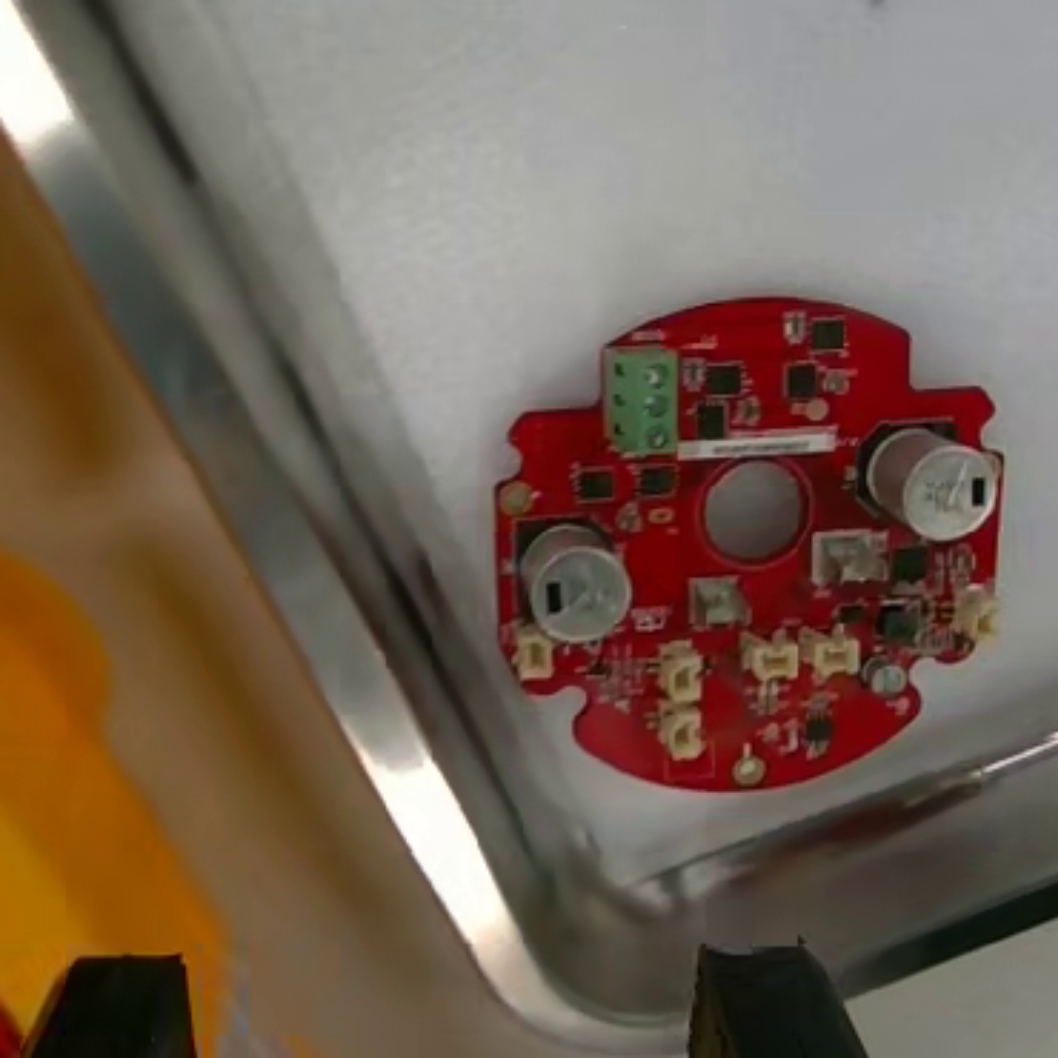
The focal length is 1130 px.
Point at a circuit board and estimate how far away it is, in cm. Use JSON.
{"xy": [742, 547], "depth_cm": 19.9}
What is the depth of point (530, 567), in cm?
18.6
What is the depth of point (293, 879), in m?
0.231
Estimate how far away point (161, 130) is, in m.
0.170
